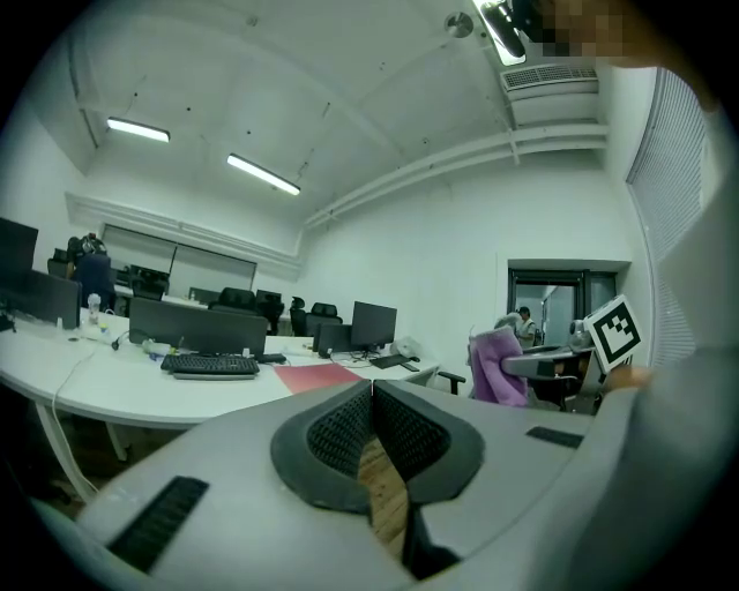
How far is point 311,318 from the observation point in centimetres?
226.5

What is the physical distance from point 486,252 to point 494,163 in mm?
1180

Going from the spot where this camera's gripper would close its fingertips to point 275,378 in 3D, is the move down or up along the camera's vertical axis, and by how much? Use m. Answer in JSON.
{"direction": "down", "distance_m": 0.362}

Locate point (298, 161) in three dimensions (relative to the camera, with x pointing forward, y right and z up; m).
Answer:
(2.369, -1.197, 2.233)

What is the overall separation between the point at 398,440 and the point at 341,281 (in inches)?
114.59

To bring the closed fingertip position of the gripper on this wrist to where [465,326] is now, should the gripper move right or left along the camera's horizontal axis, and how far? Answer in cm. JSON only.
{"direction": "right", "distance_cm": 89.1}

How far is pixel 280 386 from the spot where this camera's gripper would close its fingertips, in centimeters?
80.2

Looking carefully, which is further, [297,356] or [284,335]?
[284,335]

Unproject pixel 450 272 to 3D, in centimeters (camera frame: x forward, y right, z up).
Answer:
(170.4, 83.4, 22.4)

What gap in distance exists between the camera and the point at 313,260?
3.763 metres

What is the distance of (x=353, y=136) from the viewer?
1.934m

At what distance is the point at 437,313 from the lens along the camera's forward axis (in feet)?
5.698

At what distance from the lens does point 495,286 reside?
137.8 centimetres

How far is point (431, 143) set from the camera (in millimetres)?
1828

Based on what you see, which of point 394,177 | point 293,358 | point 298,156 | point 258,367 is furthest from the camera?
point 298,156

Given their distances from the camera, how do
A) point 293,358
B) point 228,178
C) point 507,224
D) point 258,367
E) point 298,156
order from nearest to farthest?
point 258,367 → point 293,358 → point 507,224 → point 298,156 → point 228,178

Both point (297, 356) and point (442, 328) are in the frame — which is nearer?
point (297, 356)

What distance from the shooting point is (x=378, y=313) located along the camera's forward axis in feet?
5.203

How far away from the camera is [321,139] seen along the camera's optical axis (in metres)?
1.981

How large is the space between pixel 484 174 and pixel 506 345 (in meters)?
2.297

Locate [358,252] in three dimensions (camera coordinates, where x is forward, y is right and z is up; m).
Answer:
(2.773, -0.191, 0.688)

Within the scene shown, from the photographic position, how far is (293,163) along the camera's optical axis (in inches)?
95.05

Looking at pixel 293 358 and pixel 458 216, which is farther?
pixel 458 216

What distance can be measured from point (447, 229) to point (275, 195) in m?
3.501

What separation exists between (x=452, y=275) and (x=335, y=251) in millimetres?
2249

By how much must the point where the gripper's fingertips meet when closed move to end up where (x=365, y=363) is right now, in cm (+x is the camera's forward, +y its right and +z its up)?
(118.3, -4.5, -47.7)

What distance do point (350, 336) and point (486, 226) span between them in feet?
5.599
